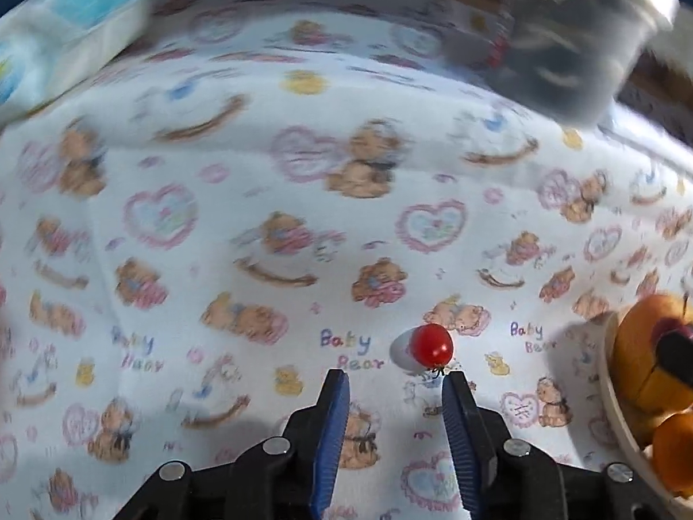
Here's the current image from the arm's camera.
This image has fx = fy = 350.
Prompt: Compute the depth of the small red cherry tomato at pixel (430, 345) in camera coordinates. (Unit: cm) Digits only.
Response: 20.2

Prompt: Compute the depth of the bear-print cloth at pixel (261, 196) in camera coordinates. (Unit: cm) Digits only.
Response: 14.1

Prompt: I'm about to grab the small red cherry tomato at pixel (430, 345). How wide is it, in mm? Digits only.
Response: 25

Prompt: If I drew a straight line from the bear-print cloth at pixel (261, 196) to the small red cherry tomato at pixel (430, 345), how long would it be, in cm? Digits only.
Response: 12.3

